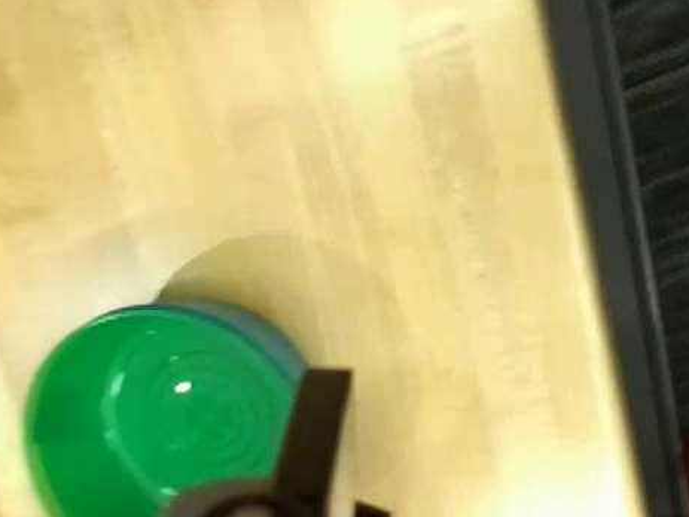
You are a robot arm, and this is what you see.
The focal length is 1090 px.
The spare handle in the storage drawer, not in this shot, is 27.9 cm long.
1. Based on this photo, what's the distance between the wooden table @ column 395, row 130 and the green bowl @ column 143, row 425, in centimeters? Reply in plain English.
I'd say 16.7 cm.
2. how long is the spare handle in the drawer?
The spare handle is 27.9 cm long.
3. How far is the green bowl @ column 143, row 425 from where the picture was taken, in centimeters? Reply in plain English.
Maybe 47.4 cm.
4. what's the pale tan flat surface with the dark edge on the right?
wooden table
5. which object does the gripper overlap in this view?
the green bowl
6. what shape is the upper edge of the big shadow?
It's a rounded, curved arc.
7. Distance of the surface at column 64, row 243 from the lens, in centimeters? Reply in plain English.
Around 47.9 cm.
